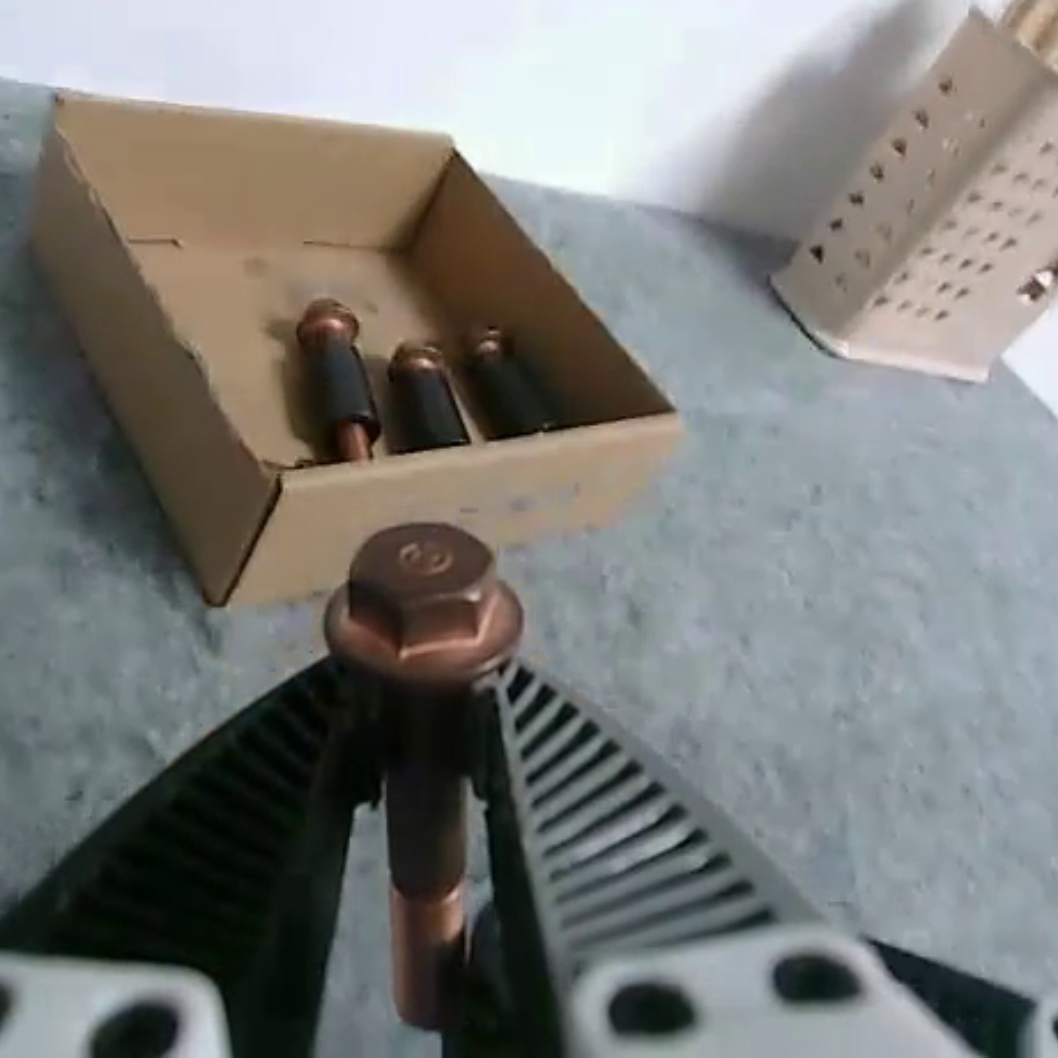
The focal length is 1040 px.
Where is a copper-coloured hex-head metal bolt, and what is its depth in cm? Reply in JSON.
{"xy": [330, 327], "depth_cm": 34.9}
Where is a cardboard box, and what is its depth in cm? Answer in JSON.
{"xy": [192, 228], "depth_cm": 36.2}
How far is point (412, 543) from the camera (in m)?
0.109
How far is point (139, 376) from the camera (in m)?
0.280
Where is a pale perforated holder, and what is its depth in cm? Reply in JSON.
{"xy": [1003, 182], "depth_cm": 51.0}
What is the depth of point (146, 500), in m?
0.281
